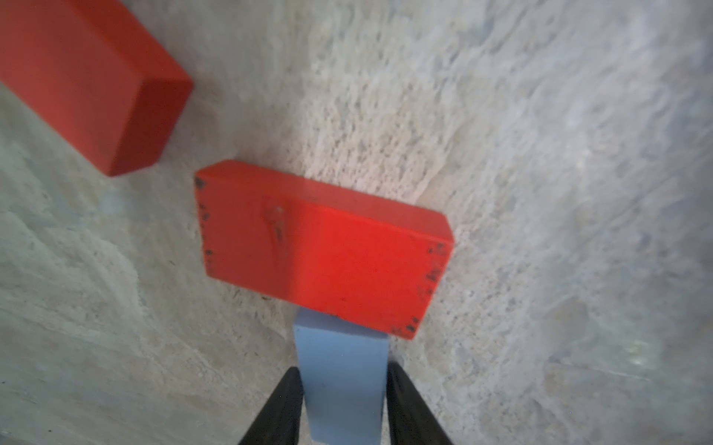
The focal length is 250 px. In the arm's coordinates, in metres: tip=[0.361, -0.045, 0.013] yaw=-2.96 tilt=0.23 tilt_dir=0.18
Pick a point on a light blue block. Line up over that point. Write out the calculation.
Light blue block: pixel (342, 385)
Spot straight below the gripper: (346, 373)
Gap right in the picture ≈ 0.002 m
Gap up in the picture ≈ 0.010 m (measured parallel to the ground, though from here the point appears below the landing spot)
Picture right, in the arm's axes = (cos(yaw), sin(yaw)) = (cos(-2.96), sin(-2.96)) = (-0.984, -0.181)
Picture up, in the arm's axes = (-sin(yaw), cos(yaw)) = (0.181, -0.984)
Move = gap right × picture right + gap up × picture up = 0.002 × (-0.984, -0.181) + 0.010 × (0.181, -0.984) = (0.000, -0.010) m
New position = tip + move = (0.361, -0.045) + (0.000, -0.010) = (0.361, -0.055) m
Distance to move = √(0.000² + (-0.010)²) = 0.010 m
Lined up already (within 0.02 m)? 0.010 < 0.02, so yes
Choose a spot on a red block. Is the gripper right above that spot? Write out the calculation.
Red block: pixel (320, 250)
Spot straight below the gripper: (346, 373)
Gap right in the picture ≈ -0.002 m
Gap up in the picture ≈ 0.058 m
Picture right, in the arm's axes = (cos(yaw), sin(yaw)) = (cos(-2.96), sin(-2.96)) = (-0.984, -0.181)
Picture up, in the arm's axes = (-sin(yaw), cos(yaw)) = (0.181, -0.984)
Move = gap right × picture right + gap up × picture up = -0.002 × (-0.984, -0.181) + 0.058 × (0.181, -0.984) = (0.012, -0.057) m
New position = tip + move = (0.361, -0.045) + (0.012, -0.057) = (0.373, -0.102) m
Distance to move = √(0.012² + (-0.057)²) = 0.058 m
Lined up (within 0.02 m)? 0.058 ≥ 0.02, so no
